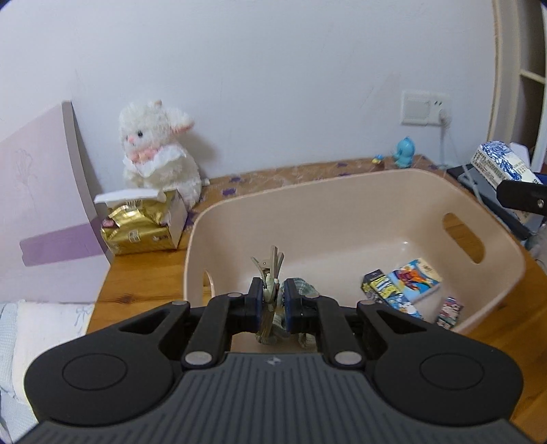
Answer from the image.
Calculate the distance from the beige plastic bin @ column 342, row 191 to pixel column 235, row 205. A rough figure will do. Write numbers in words.
One hundred twenty-six millimetres.

The white plush lamb @ column 157, row 150 is how far from the camera? A rough figure will do. Write numbers in words.
Four hundred twenty-two millimetres.

Are the camera and the wooden table @ column 144, row 280 separated by more than 800 millimetres? True or false?
False.

Pixel column 452, row 236 — depth? A rough figure will do. Write numbers in words.
Three hundred fifty-two millimetres.

